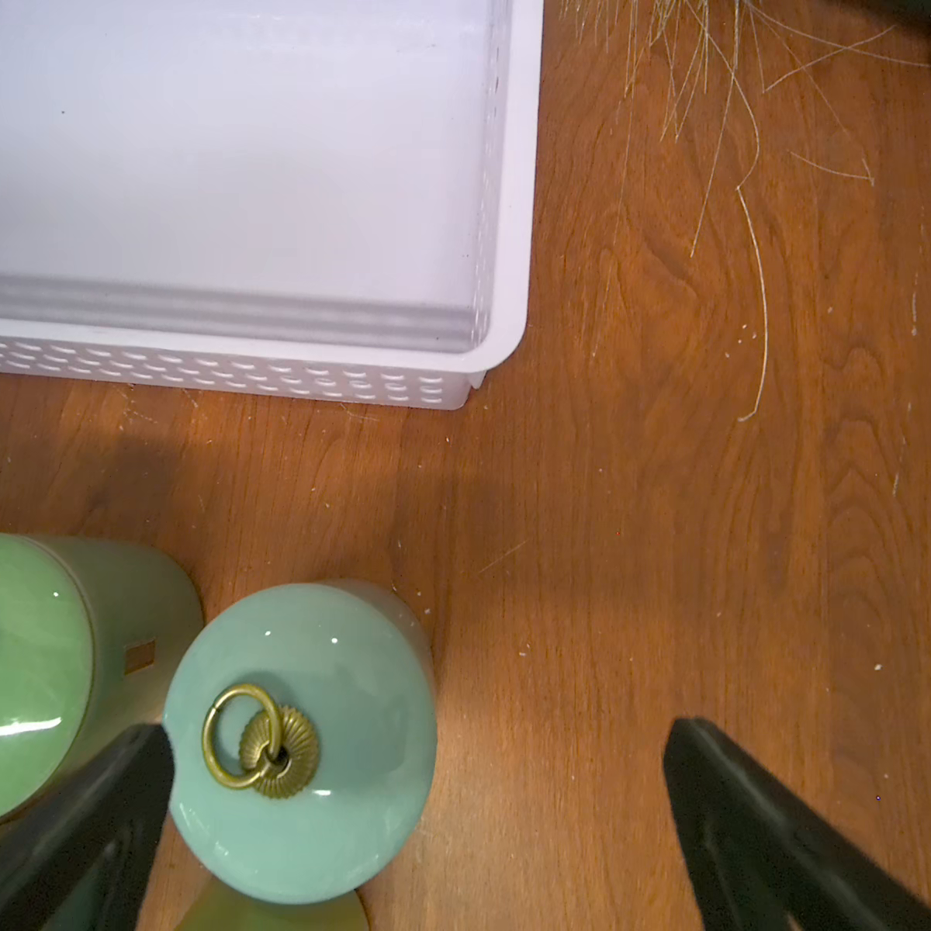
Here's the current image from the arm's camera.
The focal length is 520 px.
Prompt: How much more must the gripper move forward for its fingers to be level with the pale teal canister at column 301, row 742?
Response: 3 cm

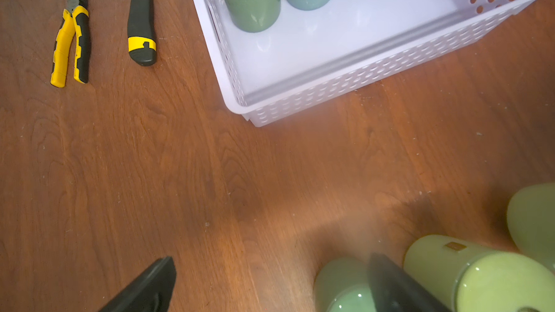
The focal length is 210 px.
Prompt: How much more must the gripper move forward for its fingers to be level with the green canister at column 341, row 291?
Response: 4 cm

